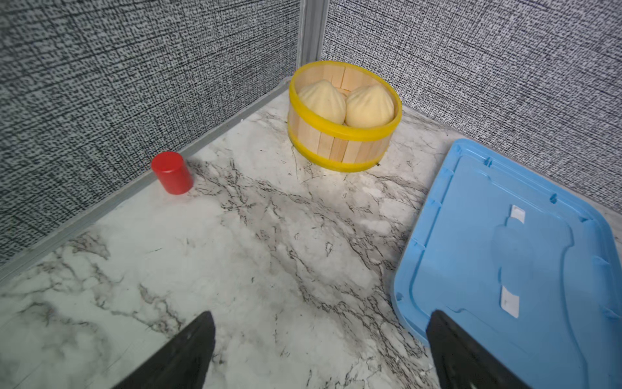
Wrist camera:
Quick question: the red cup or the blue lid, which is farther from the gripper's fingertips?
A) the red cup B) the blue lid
B) the blue lid
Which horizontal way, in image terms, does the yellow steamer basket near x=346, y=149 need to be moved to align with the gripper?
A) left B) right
A) left
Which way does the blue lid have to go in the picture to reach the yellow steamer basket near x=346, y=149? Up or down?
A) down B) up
B) up
